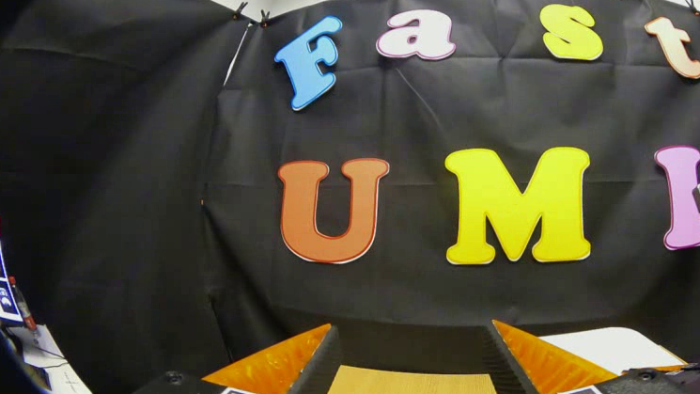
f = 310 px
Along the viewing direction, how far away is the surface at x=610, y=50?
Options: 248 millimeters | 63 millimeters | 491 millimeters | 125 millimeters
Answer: 491 millimeters
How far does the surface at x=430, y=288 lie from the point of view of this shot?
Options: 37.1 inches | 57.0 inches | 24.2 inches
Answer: 24.2 inches
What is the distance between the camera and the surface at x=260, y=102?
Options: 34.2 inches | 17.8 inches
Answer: 34.2 inches
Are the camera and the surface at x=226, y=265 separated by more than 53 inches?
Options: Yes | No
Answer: No
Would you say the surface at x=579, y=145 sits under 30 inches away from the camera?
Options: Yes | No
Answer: Yes
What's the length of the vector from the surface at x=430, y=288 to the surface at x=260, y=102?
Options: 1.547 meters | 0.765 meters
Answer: 0.765 meters
